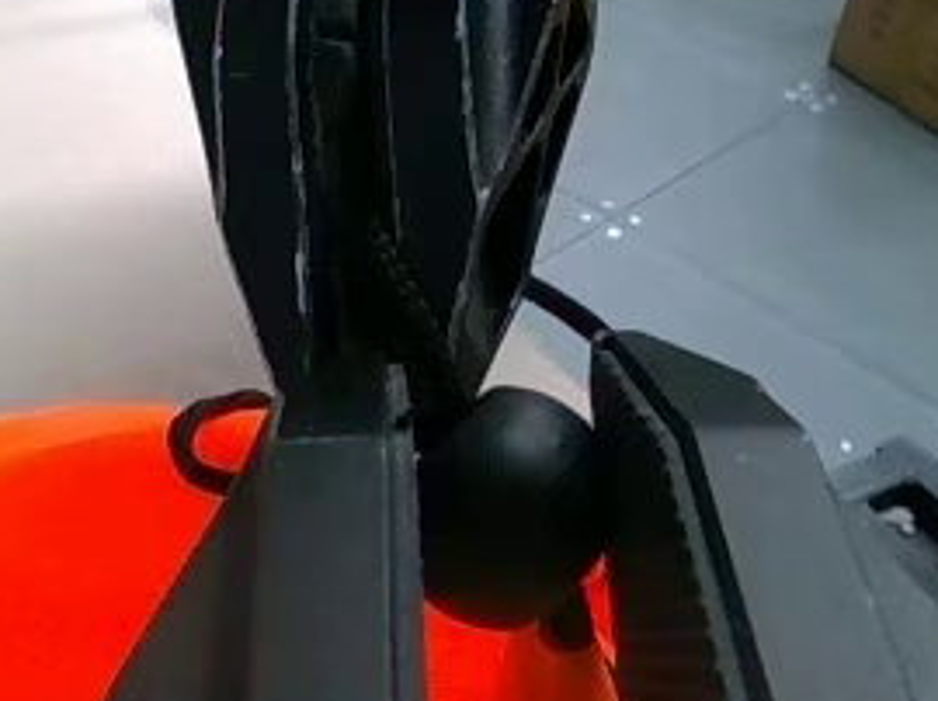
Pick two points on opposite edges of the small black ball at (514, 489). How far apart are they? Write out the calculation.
Physical size ≈ 1.7 cm
Edge pixels: (514, 390), (514, 626)
Size in pixels = 626 - 390 = 236 px
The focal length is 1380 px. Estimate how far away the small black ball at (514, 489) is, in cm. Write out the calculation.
Distance from the camera = focal length · physical size / size in pixels = 1380 · 1.7 / 236 = 9.9 cm
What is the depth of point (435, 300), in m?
0.104
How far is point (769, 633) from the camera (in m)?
0.067
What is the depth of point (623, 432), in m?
0.093
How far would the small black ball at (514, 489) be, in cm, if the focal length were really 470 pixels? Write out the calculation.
Distance from the camera = focal length · physical size / size in pixels = 470 · 1.7 / 236 = 3.4 cm
